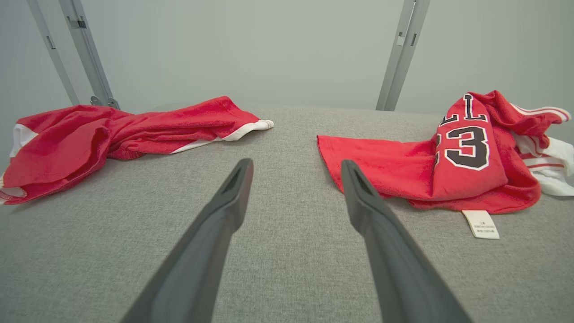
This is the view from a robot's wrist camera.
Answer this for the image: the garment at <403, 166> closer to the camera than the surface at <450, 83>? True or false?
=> true
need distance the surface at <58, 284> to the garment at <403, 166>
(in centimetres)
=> about 35.3 cm
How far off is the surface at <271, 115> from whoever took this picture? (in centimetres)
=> about 41.6 cm
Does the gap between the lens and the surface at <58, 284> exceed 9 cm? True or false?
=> true
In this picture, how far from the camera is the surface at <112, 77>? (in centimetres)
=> about 74.3 cm
